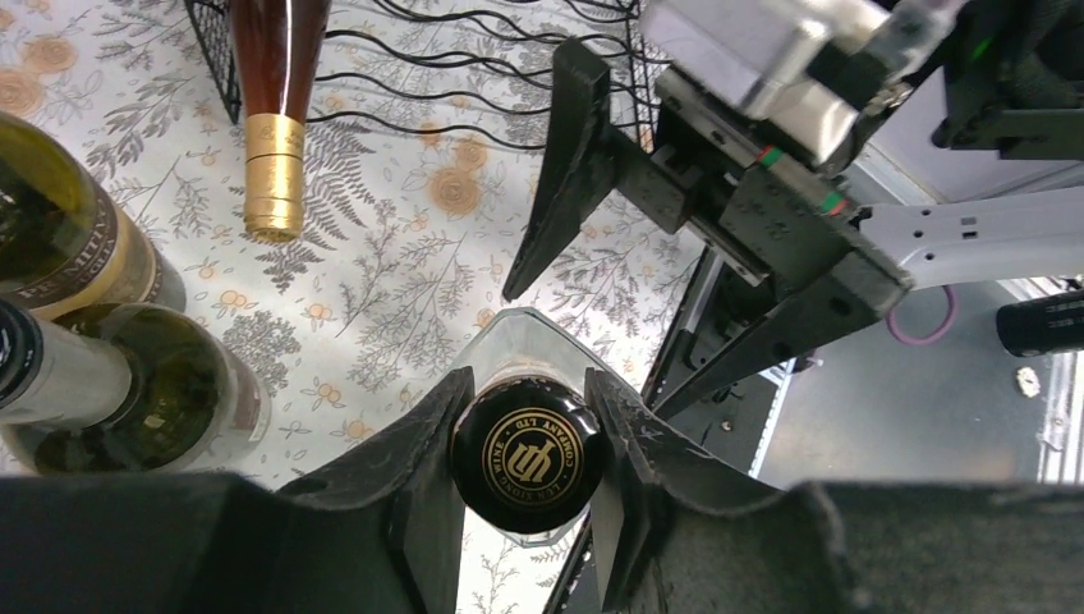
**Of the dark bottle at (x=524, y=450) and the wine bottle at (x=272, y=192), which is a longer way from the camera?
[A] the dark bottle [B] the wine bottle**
B

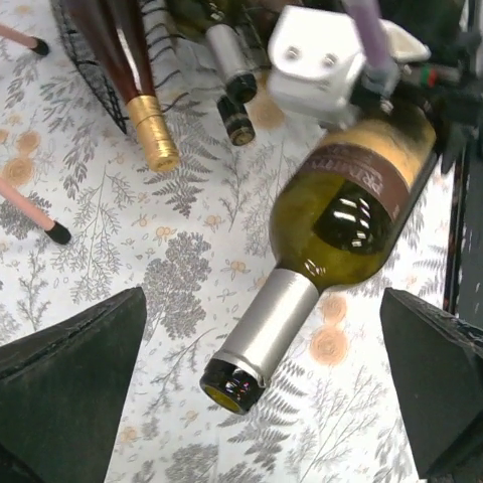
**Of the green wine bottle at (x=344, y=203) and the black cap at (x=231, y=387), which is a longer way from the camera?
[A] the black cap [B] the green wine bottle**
B

